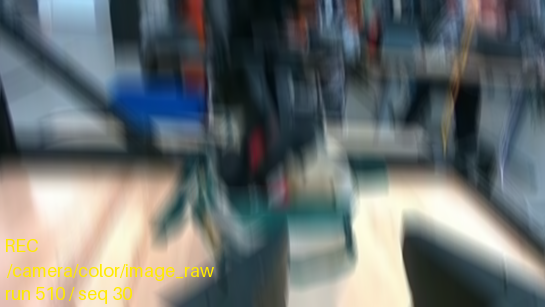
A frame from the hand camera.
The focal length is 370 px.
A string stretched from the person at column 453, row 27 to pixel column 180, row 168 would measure 2.47 meters.
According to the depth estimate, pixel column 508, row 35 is 2.27 meters from the camera.
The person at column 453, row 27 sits 2.44 meters from the camera.
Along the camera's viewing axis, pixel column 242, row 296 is 0.06 meters out.
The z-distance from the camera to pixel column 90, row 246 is 0.42 meters.
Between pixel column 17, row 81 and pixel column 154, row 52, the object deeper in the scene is pixel column 17, row 81.
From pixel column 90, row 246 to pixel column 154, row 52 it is 0.26 meters.
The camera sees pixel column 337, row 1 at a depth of 2.04 meters.
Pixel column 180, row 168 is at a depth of 0.59 meters.
